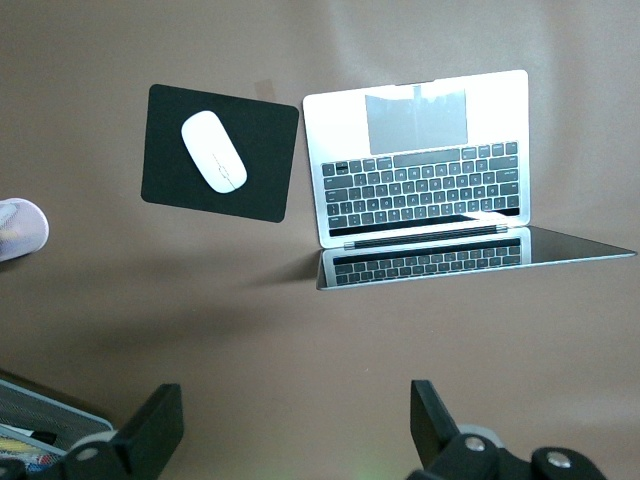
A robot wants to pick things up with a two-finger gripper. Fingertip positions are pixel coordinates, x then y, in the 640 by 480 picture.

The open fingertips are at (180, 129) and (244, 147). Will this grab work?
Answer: Yes

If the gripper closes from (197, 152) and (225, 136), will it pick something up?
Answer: No

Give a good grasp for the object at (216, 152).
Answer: [[192, 166], [239, 140]]

